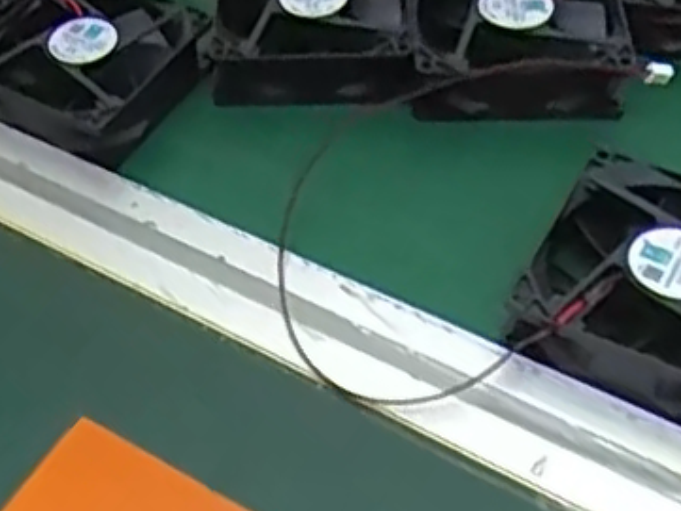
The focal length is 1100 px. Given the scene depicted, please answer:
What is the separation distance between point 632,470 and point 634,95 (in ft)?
0.54

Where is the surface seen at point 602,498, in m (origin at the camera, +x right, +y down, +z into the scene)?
(0.076, 0.071, 0.337)

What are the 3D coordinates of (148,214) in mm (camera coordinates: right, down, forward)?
(-72, -16, 409)

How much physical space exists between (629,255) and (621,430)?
0.184 feet

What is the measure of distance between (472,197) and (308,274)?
0.11 metres

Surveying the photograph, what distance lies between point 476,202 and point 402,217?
0.03 m

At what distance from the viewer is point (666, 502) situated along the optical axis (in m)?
0.34

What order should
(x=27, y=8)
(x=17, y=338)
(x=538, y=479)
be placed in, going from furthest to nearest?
1. (x=17, y=338)
2. (x=27, y=8)
3. (x=538, y=479)

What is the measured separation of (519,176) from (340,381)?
14.4 cm

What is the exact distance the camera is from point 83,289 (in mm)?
653

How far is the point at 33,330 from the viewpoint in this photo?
64.1 centimetres

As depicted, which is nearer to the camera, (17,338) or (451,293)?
(451,293)

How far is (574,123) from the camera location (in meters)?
0.45

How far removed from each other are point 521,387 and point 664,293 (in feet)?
0.17

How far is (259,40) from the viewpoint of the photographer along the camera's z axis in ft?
1.45

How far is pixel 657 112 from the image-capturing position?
452mm

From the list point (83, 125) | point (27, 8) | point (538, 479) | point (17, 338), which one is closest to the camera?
point (538, 479)

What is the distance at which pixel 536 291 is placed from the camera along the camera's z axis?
0.36 metres

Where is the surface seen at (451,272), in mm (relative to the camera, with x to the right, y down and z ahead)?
(46, 7, 473)

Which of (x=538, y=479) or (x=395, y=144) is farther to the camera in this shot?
(x=395, y=144)

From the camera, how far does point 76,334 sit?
0.66m

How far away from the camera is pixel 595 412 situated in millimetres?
356

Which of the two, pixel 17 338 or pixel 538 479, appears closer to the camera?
pixel 538 479
